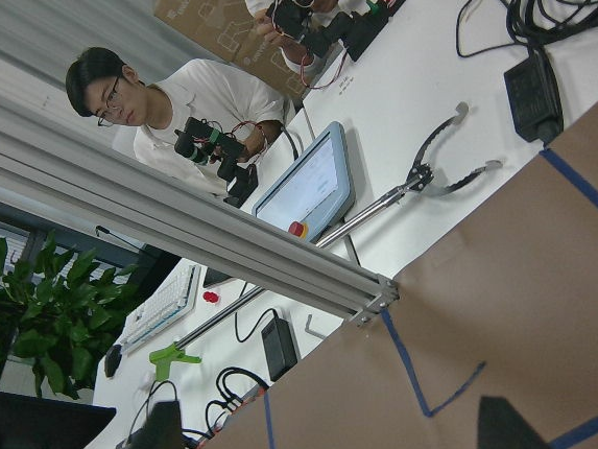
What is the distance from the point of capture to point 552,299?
1.339 ft

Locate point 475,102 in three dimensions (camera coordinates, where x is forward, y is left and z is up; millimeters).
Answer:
(647, -233, 160)

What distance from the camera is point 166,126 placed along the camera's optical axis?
57.07 inches

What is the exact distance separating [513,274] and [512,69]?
264 millimetres

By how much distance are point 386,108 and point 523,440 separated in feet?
2.453

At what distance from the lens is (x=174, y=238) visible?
1.482 feet

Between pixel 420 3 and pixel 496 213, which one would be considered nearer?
pixel 496 213

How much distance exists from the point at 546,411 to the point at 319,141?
2.056ft

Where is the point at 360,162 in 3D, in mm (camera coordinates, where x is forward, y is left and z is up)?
(844, -106, 107)

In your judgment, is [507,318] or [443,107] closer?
[507,318]

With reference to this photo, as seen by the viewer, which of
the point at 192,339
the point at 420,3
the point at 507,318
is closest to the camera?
the point at 507,318

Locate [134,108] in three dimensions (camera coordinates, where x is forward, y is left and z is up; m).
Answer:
(1.344, 0.457, 0.322)

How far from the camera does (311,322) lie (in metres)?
0.799

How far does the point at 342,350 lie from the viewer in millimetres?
629

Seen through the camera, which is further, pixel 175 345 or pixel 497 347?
pixel 175 345

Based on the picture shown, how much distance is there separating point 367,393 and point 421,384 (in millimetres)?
85

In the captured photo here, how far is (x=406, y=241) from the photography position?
689 millimetres

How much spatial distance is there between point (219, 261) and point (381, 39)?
60.3cm

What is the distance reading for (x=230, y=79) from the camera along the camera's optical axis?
1448mm

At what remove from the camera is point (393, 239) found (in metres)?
0.713

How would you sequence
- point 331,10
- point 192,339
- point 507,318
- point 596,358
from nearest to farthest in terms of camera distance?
point 596,358 → point 507,318 → point 331,10 → point 192,339

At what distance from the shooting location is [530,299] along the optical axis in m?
0.425

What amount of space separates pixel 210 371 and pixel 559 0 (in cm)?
90.6
